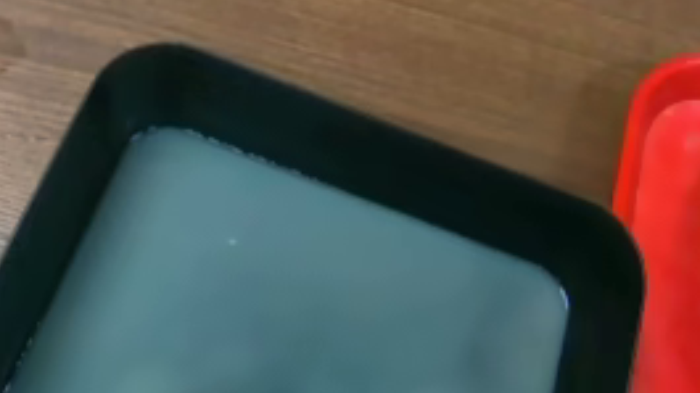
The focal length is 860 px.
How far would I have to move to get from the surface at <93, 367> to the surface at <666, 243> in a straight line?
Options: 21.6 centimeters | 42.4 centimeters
21.6 centimeters
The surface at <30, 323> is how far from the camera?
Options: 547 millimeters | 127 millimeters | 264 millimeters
264 millimeters
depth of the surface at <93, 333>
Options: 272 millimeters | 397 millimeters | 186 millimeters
272 millimeters
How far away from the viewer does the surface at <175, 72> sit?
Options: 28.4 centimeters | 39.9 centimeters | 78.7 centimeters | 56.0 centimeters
28.4 centimeters
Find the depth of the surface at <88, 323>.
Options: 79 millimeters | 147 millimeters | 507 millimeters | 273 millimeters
273 millimeters
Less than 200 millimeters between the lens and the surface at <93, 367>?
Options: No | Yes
No
